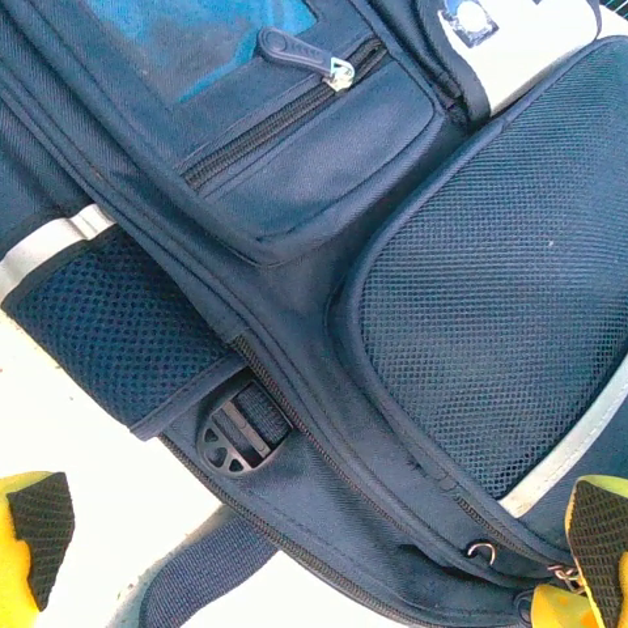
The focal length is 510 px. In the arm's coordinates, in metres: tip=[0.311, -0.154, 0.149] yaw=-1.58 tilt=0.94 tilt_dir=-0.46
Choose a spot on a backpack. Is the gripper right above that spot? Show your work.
Backpack: at (492, 262)
Going straight down, the gripper lands at: (143, 494)
Offset right in the image ~ 0.105 m
Offset up in the image ~ 0.089 m
Image right, in the arm's axes = (cos(yaw), sin(yaw)) = (cos(-1.58), sin(-1.58)) = (-0.009, -1.000)
Image up, in the arm's axes = (-sin(yaw), cos(yaw)) = (1.000, -0.009)
Move = offset right * image right + offset up * image up = 0.105 * (-0.009, -1.000) + 0.089 * (1.000, -0.009) = (0.088, -0.106) m
New position = tip + move = (0.311, -0.154) + (0.088, -0.106) = (0.399, -0.260) m
Distance to move = sqrt(0.088**2 + (-0.106)**2) = 0.138 m
Lined up (within 0.02 m)? 0.138 >= 0.02, so no
